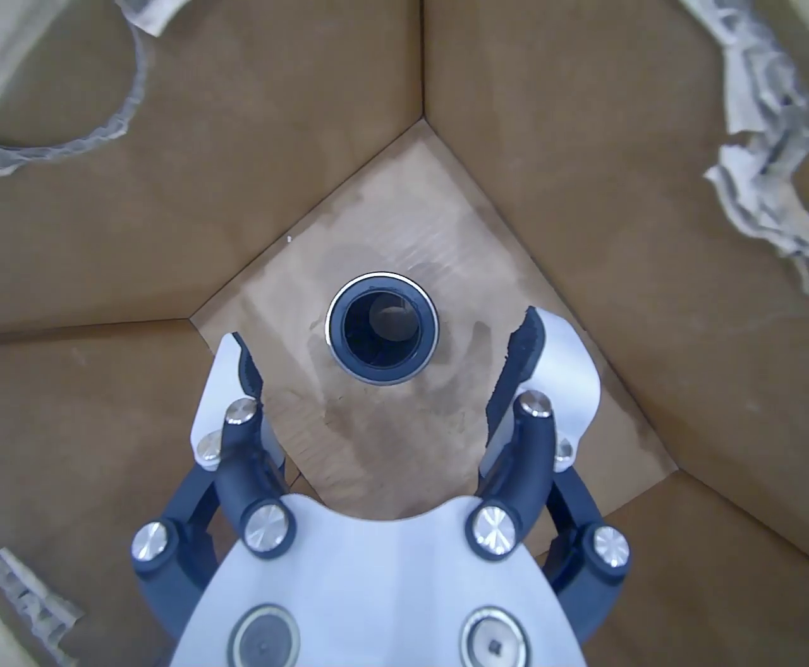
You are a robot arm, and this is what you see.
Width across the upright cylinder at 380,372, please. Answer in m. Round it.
0.05 m.
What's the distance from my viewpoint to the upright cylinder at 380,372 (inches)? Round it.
5 in.
